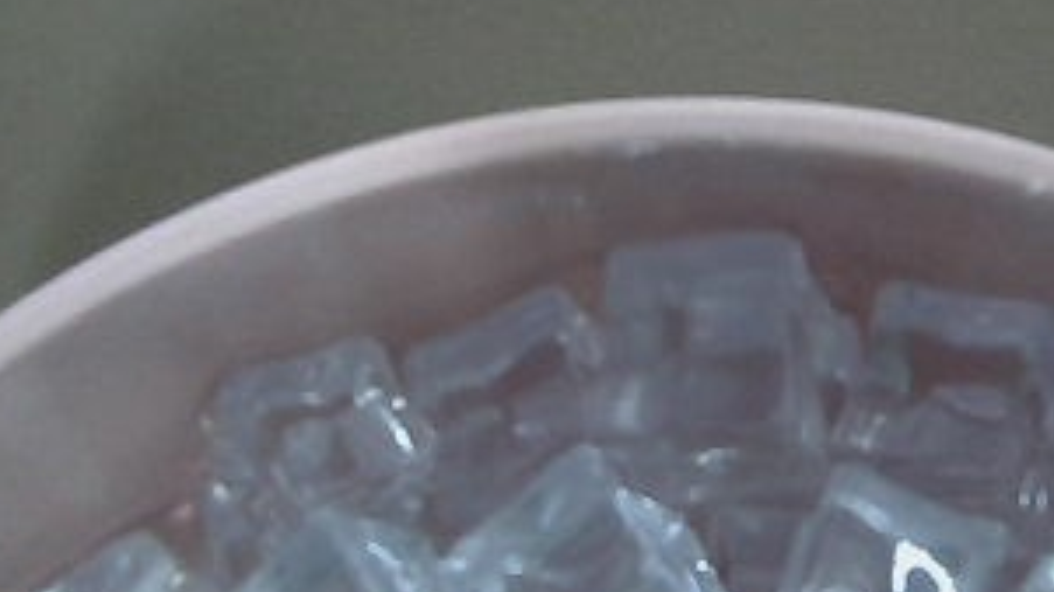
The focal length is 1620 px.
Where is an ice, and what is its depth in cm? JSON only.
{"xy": [313, 432], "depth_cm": 17.7}
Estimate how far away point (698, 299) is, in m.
0.179
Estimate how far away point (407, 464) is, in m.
0.179
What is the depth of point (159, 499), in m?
0.179
